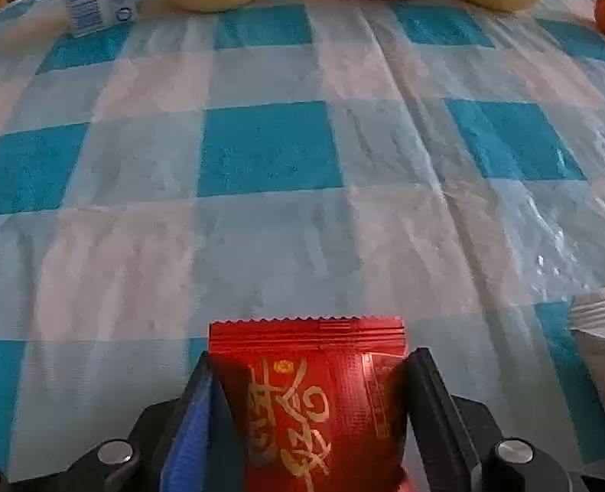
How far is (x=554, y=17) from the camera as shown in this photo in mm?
289

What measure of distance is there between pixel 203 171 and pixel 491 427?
0.138m

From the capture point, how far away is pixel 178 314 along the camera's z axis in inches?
5.55

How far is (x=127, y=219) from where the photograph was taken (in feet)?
0.538

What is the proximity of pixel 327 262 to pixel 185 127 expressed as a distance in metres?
0.093

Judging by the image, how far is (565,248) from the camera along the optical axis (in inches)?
6.18

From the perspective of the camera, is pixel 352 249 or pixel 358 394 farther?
pixel 352 249

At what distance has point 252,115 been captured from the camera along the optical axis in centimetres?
20.1

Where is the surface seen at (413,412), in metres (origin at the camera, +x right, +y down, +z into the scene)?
(0.026, 0.040, 0.105)

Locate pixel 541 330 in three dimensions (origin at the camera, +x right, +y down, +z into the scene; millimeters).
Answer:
(78, 28, 137)

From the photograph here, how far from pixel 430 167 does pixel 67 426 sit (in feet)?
0.524

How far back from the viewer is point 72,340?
13.4 centimetres

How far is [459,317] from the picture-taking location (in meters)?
0.141

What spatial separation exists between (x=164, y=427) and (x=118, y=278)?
0.241 ft

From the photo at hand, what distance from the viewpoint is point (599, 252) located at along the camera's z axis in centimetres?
15.6

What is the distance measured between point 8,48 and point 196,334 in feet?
0.885

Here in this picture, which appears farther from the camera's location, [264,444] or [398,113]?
[398,113]

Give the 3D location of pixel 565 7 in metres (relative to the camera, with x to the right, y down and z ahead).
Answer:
(0.216, -0.197, 0.306)

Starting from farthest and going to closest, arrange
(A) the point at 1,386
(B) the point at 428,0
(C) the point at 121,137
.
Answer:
1. (B) the point at 428,0
2. (C) the point at 121,137
3. (A) the point at 1,386

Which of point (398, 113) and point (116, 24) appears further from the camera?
point (116, 24)

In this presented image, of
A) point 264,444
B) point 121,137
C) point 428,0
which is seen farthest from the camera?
point 428,0

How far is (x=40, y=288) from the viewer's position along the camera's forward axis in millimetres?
145

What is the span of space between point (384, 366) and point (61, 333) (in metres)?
0.101
